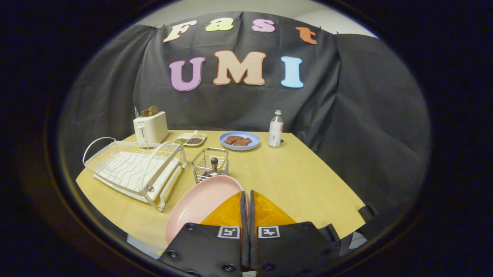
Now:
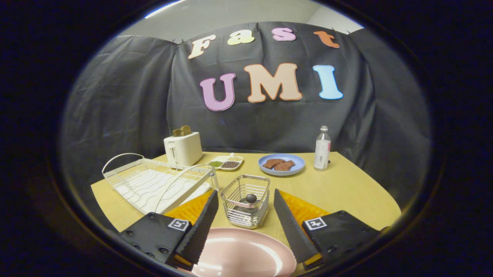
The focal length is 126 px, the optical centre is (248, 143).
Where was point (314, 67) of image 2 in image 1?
[282, 58]
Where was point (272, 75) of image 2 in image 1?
[240, 61]
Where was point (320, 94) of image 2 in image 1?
[282, 82]
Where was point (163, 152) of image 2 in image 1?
[132, 132]
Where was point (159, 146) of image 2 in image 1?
[126, 126]
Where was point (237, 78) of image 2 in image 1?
[206, 62]
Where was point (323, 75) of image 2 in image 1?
[289, 65]
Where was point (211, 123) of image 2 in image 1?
[176, 102]
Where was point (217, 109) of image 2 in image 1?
[183, 89]
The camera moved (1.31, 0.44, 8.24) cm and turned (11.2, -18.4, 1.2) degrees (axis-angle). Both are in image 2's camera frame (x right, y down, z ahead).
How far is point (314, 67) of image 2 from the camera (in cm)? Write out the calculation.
In image 1: (282, 58)
Lens distortion: too large to triangulate
Estimated depth ≈ 60.6 cm
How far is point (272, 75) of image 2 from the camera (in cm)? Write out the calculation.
In image 1: (240, 61)
Lens distortion: too large to triangulate
Estimated depth ≈ 69.5 cm
